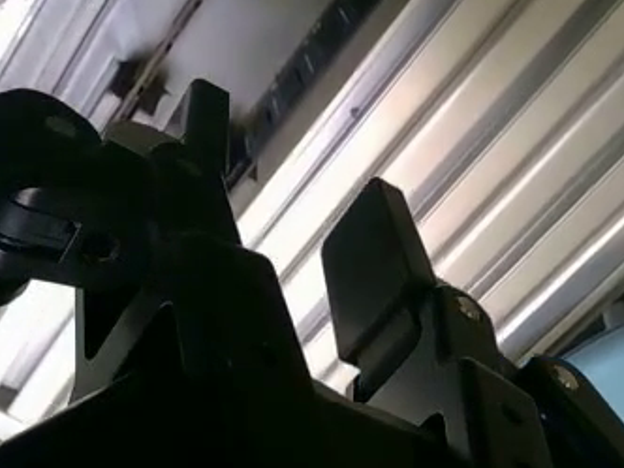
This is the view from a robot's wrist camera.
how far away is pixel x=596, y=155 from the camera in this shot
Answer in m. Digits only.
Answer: 0.253
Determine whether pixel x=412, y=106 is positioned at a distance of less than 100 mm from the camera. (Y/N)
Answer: N.
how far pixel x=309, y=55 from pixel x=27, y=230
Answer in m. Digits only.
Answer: 0.138
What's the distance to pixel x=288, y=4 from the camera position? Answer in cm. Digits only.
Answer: 21.2
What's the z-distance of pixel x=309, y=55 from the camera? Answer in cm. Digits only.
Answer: 21.7
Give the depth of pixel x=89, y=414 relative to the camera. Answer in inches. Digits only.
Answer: 2.9
